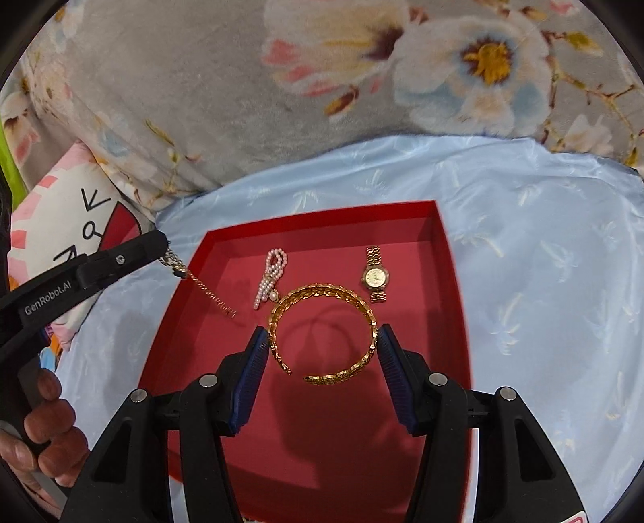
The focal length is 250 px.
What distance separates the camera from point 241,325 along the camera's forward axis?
0.226 metres

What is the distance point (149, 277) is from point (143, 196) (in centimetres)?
24.6

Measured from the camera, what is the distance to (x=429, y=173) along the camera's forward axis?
9.29 inches

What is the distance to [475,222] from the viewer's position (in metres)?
0.206

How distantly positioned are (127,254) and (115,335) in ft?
0.950

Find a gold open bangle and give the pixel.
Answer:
(322,292)

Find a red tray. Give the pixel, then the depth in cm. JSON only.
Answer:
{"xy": [452, 283], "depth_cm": 15.1}

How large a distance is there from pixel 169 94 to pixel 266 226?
0.265m

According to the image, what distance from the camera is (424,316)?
0.598 ft

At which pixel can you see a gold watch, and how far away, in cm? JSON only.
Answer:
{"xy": [375, 278], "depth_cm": 20.5}

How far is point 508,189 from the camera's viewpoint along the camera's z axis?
199 millimetres

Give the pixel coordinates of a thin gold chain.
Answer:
(201, 284)

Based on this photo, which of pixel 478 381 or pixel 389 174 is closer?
pixel 478 381

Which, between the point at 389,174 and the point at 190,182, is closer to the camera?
the point at 389,174

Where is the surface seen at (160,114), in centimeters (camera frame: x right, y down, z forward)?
(-25.1, -24.1, 26.6)

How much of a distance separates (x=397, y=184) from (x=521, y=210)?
0.138 m

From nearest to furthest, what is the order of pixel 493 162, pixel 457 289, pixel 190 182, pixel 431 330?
pixel 457 289
pixel 431 330
pixel 493 162
pixel 190 182

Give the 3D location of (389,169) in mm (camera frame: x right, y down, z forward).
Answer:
(78, -120, 272)

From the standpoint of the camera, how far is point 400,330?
0.597 feet

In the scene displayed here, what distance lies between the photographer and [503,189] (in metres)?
0.201

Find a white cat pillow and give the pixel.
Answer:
[69, 225]

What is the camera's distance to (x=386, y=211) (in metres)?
0.210
